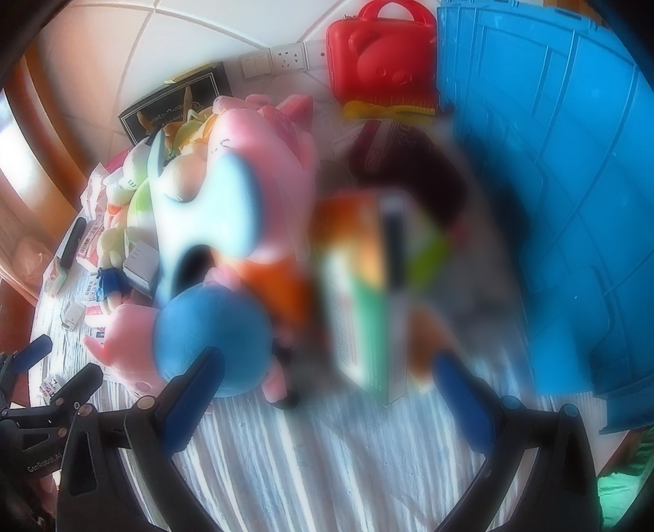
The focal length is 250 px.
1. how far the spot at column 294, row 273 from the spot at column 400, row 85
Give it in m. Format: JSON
{"answer_m": 0.457}
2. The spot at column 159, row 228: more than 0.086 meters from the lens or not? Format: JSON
{"answer": true}
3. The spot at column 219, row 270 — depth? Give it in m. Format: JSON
{"answer_m": 0.170}
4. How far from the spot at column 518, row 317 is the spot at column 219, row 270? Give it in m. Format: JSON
{"answer_m": 0.303}
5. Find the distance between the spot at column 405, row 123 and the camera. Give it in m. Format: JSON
{"answer_m": 0.422}
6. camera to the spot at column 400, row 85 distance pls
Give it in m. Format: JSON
{"answer_m": 0.373}
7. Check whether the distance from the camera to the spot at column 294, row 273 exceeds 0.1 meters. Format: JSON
{"answer": true}
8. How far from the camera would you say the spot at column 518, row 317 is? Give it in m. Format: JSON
{"answer_m": 0.220}
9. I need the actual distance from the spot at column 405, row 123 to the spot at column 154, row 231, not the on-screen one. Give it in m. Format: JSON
{"answer_m": 0.478}
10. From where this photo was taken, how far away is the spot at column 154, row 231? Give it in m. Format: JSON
{"answer_m": 0.213}
